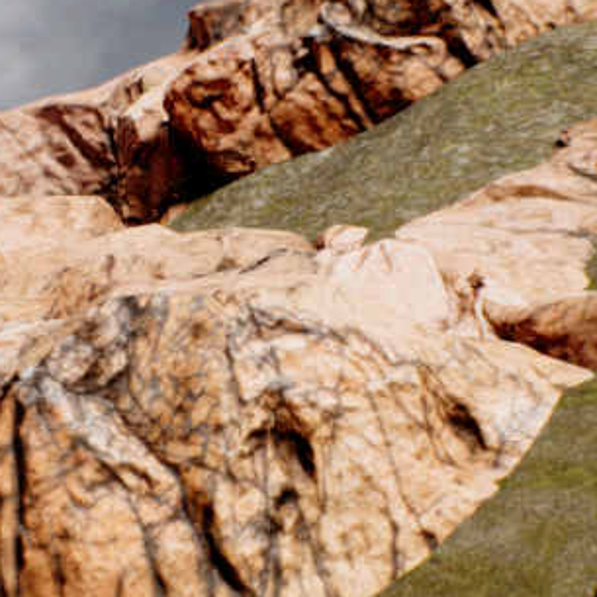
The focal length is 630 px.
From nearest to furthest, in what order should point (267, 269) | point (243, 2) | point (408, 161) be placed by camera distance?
1. point (267, 269)
2. point (408, 161)
3. point (243, 2)

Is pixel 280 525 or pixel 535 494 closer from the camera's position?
pixel 280 525

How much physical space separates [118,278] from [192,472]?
755 inches

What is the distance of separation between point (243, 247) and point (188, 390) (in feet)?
60.4

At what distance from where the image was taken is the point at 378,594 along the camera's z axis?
41.5 ft

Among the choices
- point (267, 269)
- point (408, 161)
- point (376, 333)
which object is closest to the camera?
point (376, 333)

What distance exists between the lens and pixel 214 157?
5491 centimetres

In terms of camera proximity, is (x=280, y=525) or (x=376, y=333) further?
(x=376, y=333)

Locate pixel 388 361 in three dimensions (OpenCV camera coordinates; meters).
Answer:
(1.94, 1.37, 14.41)

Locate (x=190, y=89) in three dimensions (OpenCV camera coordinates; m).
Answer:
(-9.80, -18.80, 54.52)

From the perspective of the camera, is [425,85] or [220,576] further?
[425,85]

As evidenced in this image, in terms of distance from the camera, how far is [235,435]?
12.5 metres

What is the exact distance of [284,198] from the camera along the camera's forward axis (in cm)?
4530

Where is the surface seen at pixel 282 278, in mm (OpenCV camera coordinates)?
(-484, -544, 16400)

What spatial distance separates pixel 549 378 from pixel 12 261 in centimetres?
3946

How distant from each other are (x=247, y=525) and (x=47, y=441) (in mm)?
4420

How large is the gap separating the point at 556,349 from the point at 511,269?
566cm

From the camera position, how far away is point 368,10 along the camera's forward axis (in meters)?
51.4

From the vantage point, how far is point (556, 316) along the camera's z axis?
17991 mm

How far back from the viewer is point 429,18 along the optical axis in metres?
49.9

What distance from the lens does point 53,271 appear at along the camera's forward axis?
1394 inches

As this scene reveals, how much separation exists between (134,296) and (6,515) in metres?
5.48

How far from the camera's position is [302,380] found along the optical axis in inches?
524
